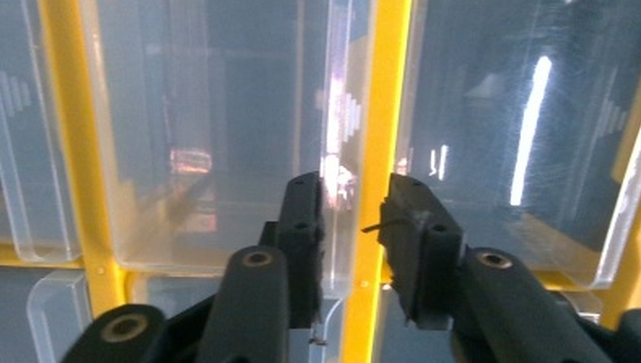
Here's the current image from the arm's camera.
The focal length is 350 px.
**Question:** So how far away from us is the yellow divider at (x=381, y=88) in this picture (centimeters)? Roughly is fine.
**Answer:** approximately 9cm

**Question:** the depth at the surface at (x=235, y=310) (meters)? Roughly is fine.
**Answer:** approximately 0.06m

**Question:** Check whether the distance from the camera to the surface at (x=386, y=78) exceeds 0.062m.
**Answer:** yes

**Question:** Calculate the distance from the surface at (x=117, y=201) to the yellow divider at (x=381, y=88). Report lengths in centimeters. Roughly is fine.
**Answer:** approximately 10cm

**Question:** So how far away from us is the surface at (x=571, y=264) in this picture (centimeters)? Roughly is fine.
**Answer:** approximately 13cm

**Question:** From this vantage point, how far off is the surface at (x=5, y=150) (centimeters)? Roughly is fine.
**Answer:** approximately 11cm

